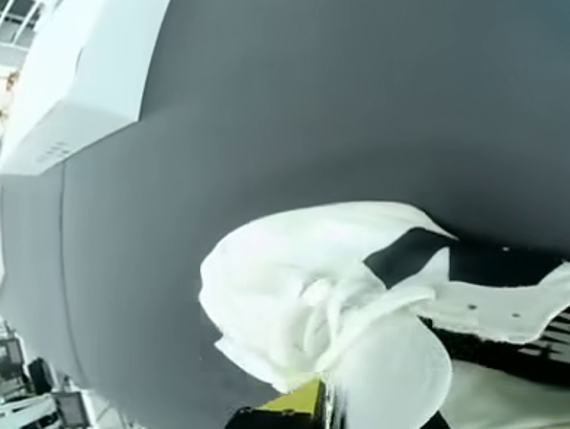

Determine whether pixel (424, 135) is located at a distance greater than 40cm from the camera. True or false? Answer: False.
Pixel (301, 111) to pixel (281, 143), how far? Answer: approx 2.8cm
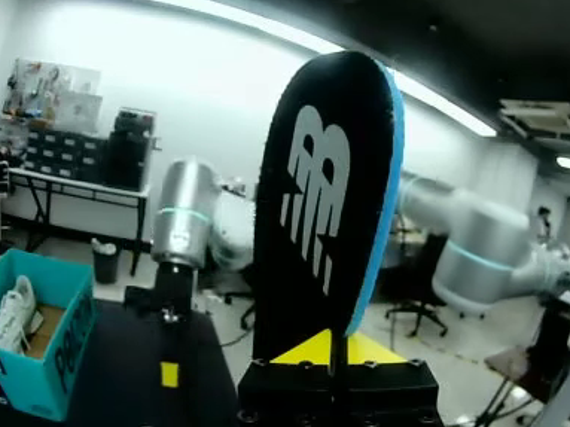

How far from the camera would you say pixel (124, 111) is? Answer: That's 241.6cm.
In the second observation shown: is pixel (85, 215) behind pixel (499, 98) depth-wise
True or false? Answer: False.
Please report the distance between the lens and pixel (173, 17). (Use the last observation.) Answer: Looks like 264.1cm.
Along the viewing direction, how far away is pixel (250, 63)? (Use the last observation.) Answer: It's 299.0cm away.
